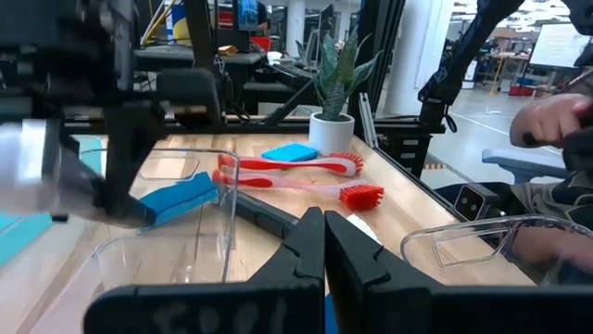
Q: how much further does the gripper need to advance to be level with the brush at (359, 195)
A. 0.312 metres B. 0.168 metres
A: A. 0.312 metres
Q: Test item: indicate whether the brush at (359, 195) is located left or right of the gripper.
A. left B. right
A: B. right
